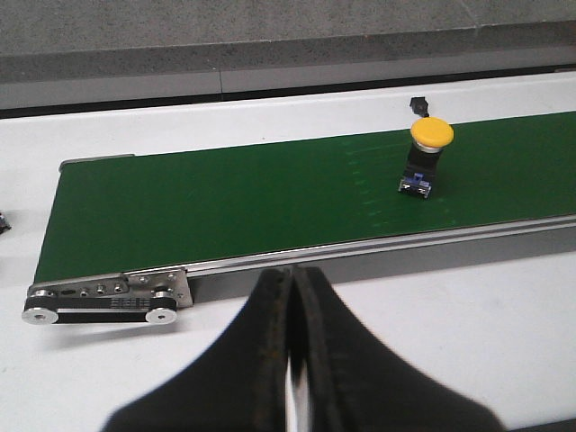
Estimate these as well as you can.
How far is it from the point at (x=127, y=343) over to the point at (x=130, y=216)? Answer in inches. 4.6 in
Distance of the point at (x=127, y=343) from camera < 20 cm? no
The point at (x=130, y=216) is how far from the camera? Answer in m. 0.426 m
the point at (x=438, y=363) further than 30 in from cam no
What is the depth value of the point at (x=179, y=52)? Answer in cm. 58.9 cm
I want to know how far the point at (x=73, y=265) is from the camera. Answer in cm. 38.7 cm
